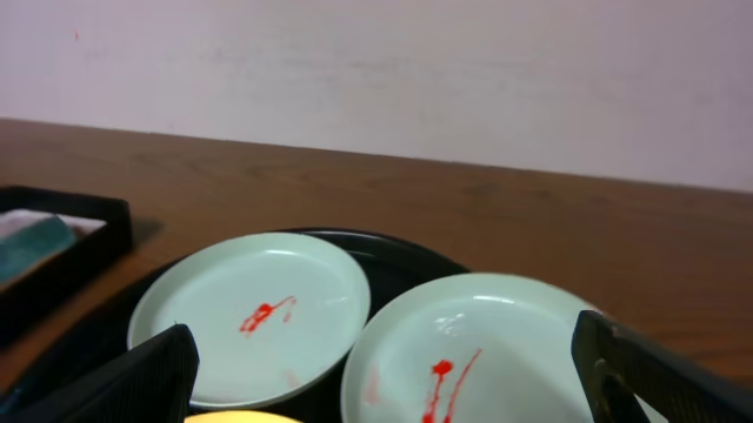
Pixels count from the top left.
To grasp the smeared plate at <267, 293>, the jaws have to slide left.
The forward distance from the fingertips along the approach axis to the smeared plate at <267, 293> is 20.5 centimetres.
